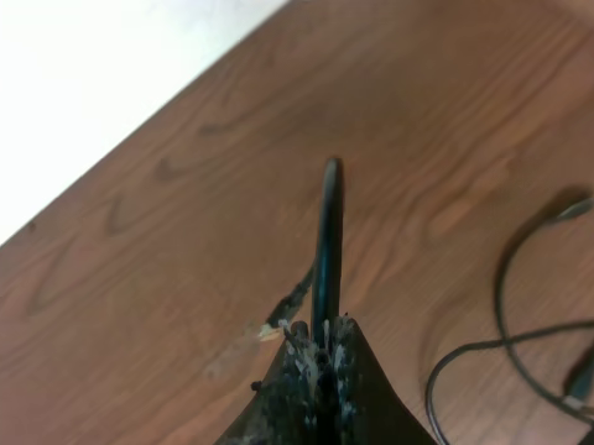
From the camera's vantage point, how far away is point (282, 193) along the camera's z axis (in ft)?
1.522

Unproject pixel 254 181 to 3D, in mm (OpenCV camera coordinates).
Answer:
(-50, -49, 479)

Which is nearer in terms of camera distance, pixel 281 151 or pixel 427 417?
pixel 427 417

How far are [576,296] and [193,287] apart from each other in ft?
1.274

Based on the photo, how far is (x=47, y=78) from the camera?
0.430 metres

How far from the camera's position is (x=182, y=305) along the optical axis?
45.9 cm

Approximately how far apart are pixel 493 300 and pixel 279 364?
14.03 inches

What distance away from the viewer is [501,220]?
1.281ft

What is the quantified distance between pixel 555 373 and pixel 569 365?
1.5cm

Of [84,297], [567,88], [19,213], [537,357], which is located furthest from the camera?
[19,213]

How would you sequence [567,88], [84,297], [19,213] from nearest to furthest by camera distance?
[567,88], [84,297], [19,213]

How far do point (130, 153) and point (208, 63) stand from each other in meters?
0.159

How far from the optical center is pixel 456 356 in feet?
1.209

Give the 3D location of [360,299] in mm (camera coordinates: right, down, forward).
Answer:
(65, 79, 406)

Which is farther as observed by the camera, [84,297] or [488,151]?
[84,297]

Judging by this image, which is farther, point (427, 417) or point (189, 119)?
point (189, 119)

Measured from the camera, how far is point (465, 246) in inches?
15.48

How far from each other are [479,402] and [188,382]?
0.953 feet

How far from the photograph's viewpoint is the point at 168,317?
1.509 feet

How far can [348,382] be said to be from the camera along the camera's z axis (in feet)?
0.236

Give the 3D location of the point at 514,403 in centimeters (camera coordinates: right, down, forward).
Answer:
(19.3, 16.1, 34.6)

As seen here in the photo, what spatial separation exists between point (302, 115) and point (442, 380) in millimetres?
327

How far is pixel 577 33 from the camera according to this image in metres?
0.421
